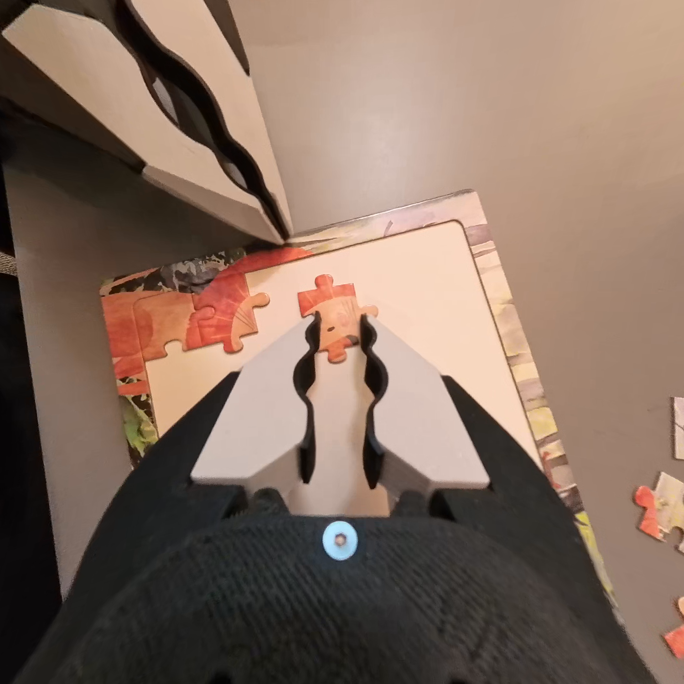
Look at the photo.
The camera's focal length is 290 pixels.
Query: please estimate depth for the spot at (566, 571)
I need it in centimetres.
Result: 5.0 cm.
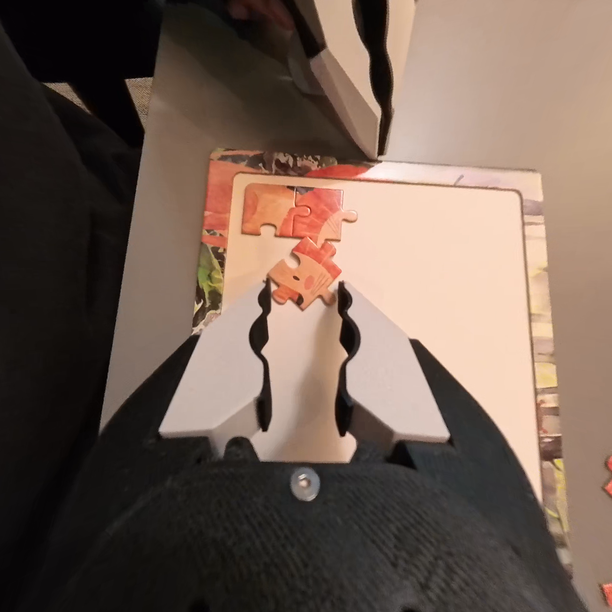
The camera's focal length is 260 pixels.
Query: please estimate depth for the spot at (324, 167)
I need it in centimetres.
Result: 16.9 cm.
